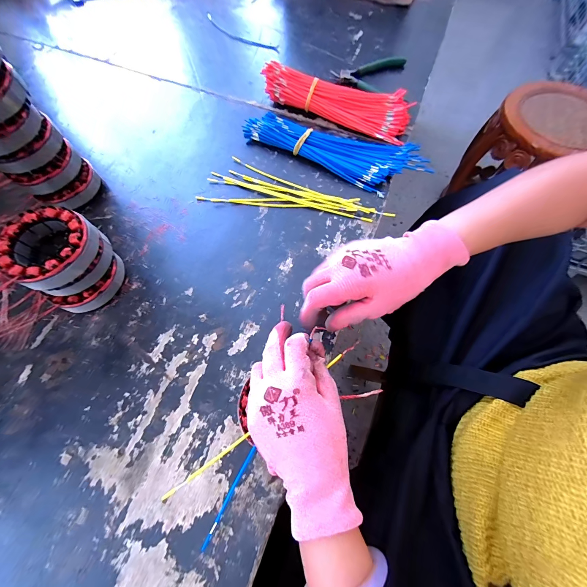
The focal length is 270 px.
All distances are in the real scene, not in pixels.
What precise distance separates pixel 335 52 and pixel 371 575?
76.9 centimetres

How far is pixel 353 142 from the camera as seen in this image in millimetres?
428

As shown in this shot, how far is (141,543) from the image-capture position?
0.24 metres

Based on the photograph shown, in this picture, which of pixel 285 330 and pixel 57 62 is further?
pixel 57 62

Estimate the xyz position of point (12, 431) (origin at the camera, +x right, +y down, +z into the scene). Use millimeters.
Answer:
(-294, 144, 283)

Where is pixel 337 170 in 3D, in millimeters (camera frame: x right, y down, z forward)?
(67, -187, 411)

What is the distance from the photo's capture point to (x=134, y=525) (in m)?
0.25

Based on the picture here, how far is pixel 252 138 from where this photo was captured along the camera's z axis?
1.440ft

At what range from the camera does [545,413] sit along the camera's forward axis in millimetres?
263

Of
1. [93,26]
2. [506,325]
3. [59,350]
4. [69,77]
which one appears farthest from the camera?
[93,26]

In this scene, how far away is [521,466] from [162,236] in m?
0.48

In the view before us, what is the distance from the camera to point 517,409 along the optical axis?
1.032ft

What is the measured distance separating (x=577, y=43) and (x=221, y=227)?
6.010 feet

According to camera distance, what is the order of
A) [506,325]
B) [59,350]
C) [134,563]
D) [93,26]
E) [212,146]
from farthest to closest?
[93,26], [212,146], [506,325], [59,350], [134,563]

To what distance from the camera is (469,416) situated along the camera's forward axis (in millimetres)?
353

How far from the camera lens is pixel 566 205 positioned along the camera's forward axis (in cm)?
26.1

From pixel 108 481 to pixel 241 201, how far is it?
0.36 meters

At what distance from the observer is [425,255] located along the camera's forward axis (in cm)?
23.9

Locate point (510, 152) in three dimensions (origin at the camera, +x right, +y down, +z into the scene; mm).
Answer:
(593, -385, 739)

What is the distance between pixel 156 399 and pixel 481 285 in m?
0.47

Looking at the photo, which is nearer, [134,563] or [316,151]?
[134,563]

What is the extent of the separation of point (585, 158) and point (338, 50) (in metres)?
0.50

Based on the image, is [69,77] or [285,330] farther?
[69,77]
